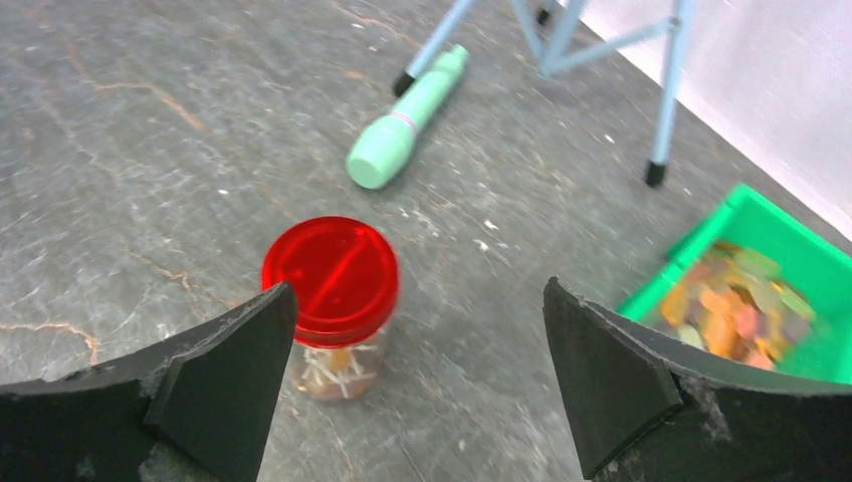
(1) my fingertips and the green bin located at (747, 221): how far apart?
A. 702 mm
B. 3098 mm
C. 1475 mm
D. 334 mm
Solution: D
(2) How far does the hand need to go straight ahead to be even with the jar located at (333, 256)?
A. 7 mm
B. 42 mm
C. 22 mm
D. 12 mm
Solution: B
(3) State the lateral offset of the jar with respect to the gripper tips.
A. right 41 mm
B. left 41 mm
Solution: B
